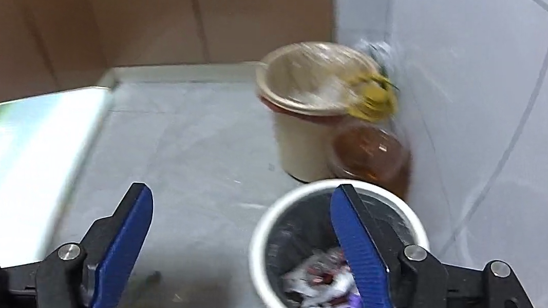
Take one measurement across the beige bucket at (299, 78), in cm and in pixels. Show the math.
Actual size ~ 19.1 cm
Edges: (257, 84), (339, 120)
Size in the image = sqrt((339 - 257)**2 + (120 - 84)**2) = 90 px
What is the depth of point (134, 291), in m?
0.604
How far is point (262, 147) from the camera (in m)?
0.919
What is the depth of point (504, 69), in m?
0.228
